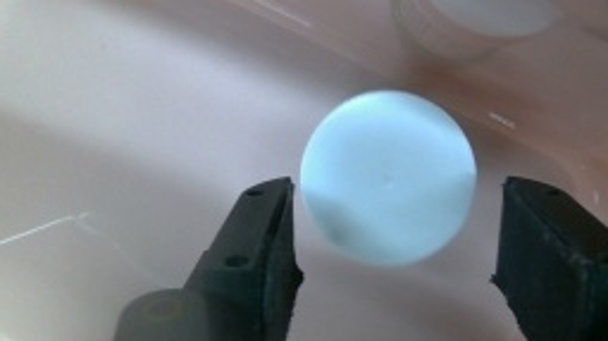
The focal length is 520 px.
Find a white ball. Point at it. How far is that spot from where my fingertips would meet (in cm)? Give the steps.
Where the fingertips would meet: at (393, 218), depth ≈ 11.2 cm
White ball: at (389, 160), depth ≈ 11.7 cm
Forward = object depth - fingertip depth = 11.7 - 11.2 = 0.5 cm
Right of the fingertips ≈ 0.0 cm
Down from the fingertips ≈ -1.3 cm
Straight-line distance = √(forward² + right² + down²) = √(0.5² + 0.0² + (-1.3)²) = 1.4 cm
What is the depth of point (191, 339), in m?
0.062
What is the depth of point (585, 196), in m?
0.172
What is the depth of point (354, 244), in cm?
11.6
